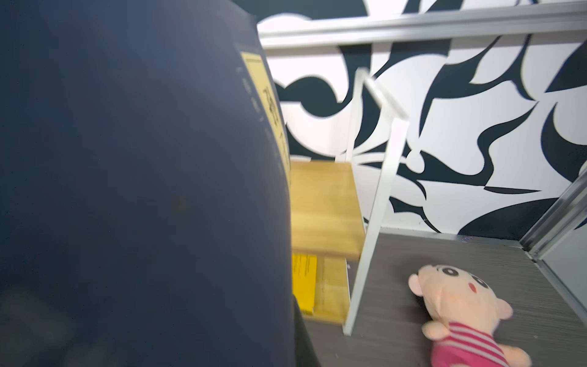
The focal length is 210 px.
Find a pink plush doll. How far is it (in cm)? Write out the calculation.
Pixel: (467, 311)
Edge pixels: (422, 332), (510, 306)
Size in pixels = √((510 − 422)² + (332 − 306)²) = 92 px
Real size ≈ 14.8 cm
Distance from the camera = focal length × real size ÷ size in pixels = 210 × 14.8 ÷ 92 = 33.8 cm
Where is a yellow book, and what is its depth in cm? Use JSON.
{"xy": [304, 263], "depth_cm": 39.7}
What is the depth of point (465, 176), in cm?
45.7
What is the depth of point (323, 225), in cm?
27.8
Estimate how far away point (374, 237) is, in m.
0.21
